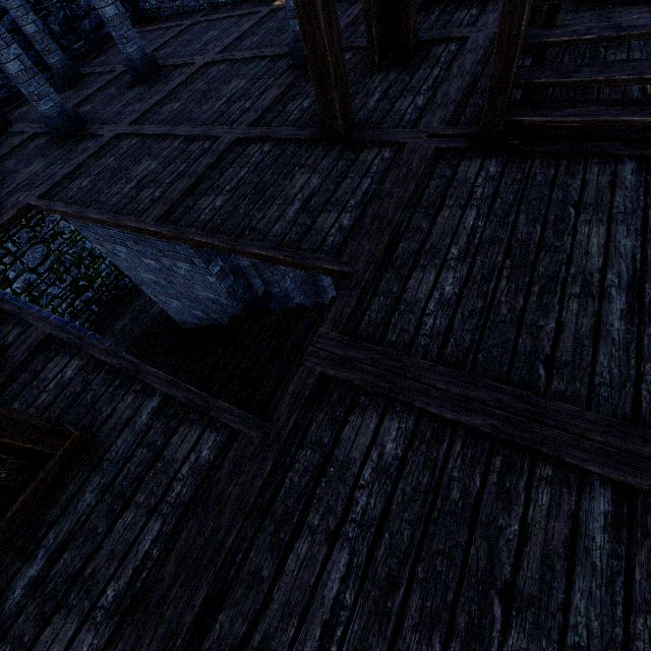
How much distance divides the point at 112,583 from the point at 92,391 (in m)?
1.57

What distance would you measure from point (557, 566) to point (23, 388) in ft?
14.5

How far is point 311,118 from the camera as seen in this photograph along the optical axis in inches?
192

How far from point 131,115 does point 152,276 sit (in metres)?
3.48

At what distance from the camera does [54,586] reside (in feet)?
6.97

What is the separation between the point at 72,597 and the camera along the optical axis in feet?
6.77

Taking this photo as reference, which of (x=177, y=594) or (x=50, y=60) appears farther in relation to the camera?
(x=50, y=60)

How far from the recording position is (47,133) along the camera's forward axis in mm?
7285

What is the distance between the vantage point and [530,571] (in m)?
1.66

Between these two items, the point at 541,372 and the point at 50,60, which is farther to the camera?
the point at 50,60

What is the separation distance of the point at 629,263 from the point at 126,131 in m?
7.79

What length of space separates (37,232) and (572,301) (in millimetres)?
15185

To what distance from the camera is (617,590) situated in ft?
5.10

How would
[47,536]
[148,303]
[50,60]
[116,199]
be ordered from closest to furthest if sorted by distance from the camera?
[47,536] < [116,199] < [50,60] < [148,303]

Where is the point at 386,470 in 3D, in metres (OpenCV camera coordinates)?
(0.38, 0.92, 2.06)

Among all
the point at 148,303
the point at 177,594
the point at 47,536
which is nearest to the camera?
the point at 177,594

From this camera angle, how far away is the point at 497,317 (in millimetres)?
2451

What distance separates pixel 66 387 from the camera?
9.98 feet

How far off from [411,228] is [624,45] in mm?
3951

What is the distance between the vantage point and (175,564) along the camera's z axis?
2.01 meters

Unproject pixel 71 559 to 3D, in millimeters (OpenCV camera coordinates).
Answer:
(-1707, 1577, 2189)

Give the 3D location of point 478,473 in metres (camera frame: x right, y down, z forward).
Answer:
(0.91, 0.88, 1.94)

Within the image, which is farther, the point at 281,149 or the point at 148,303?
the point at 148,303
